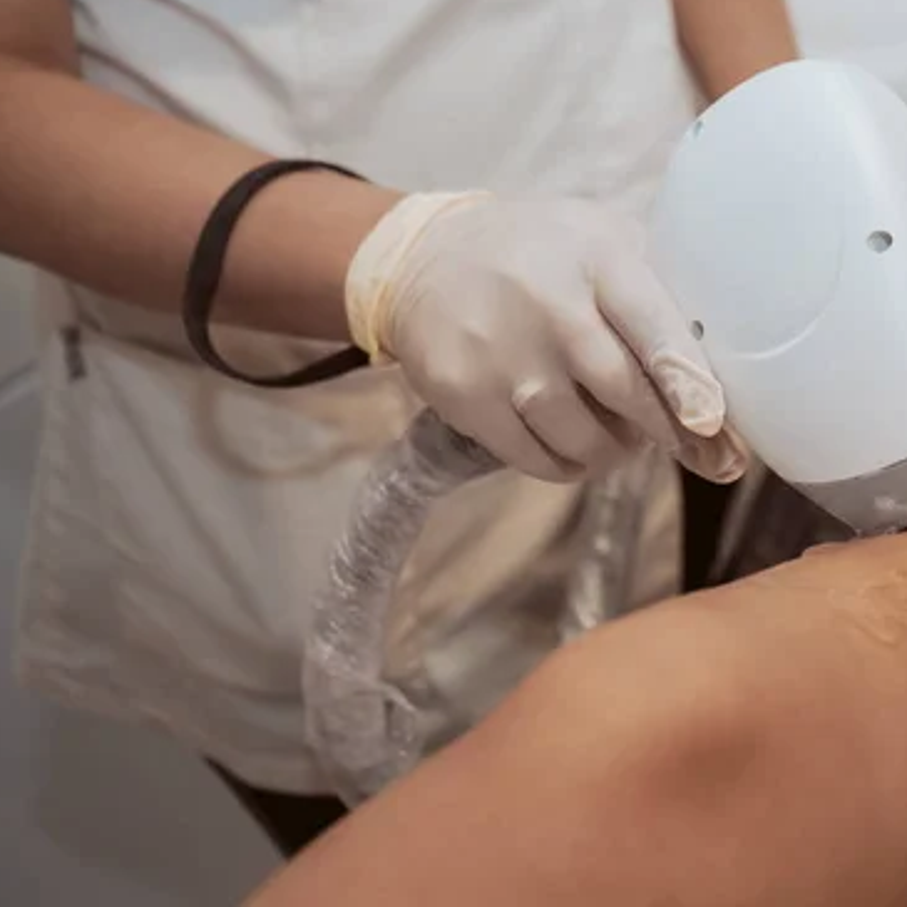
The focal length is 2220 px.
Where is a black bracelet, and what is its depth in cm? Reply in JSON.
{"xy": [217, 264], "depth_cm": 87.8}
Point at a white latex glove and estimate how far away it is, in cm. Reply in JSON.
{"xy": [540, 334], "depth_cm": 82.5}
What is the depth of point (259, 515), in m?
1.047
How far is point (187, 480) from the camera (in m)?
1.054
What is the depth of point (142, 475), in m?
1.071
